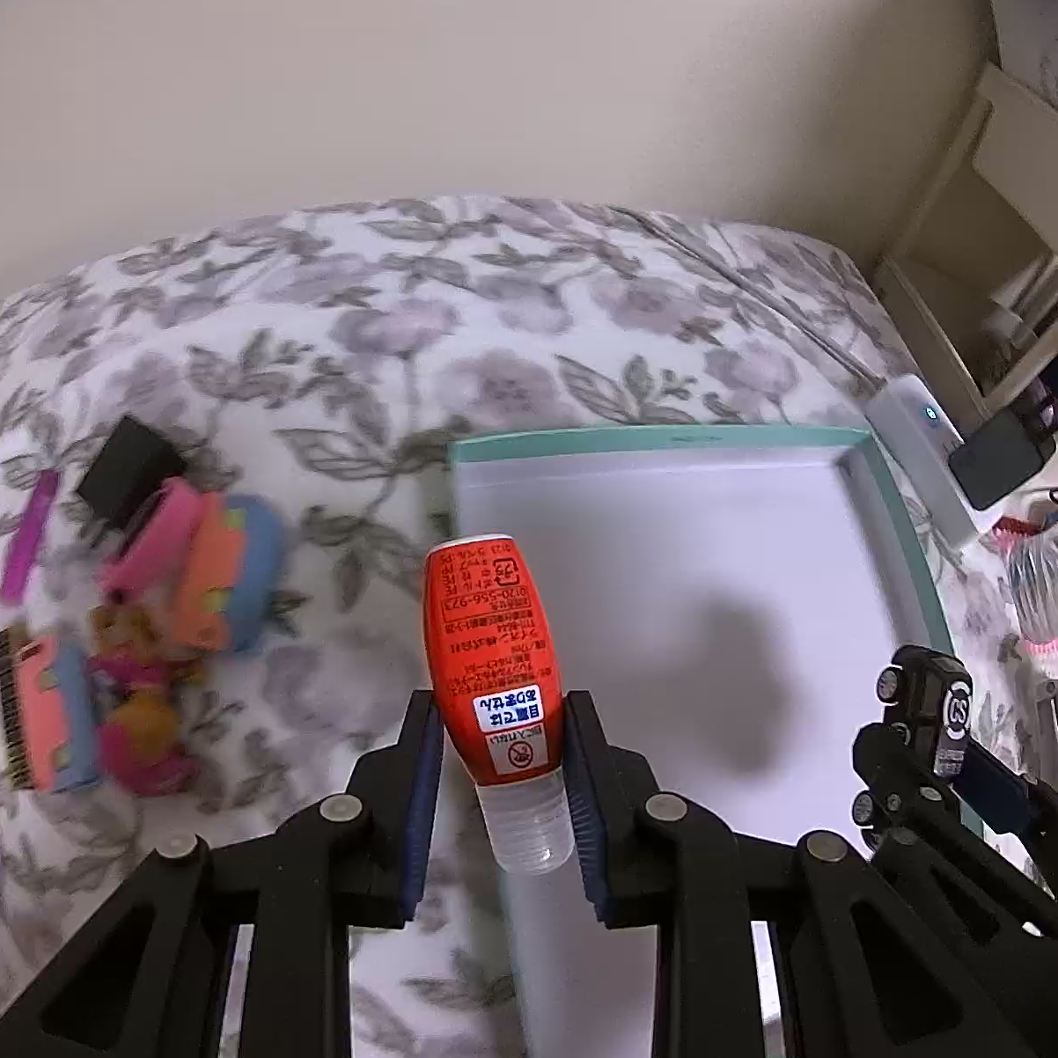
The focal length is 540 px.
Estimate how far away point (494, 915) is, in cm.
17.7
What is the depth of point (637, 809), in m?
0.078
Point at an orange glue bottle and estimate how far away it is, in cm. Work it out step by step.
Location: (489, 649)
Edge pixels: (443, 717), (561, 694)
Span in the image = √((561 - 443)² + (717 - 694)²) = 120 px
Physical span ≈ 2.5 cm
Distance = focal length · physical span / span in the image = 540 · 2.5 / 120 = 11.2 cm
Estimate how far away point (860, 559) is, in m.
0.242
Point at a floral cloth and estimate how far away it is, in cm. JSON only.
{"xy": [313, 355], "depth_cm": 27.1}
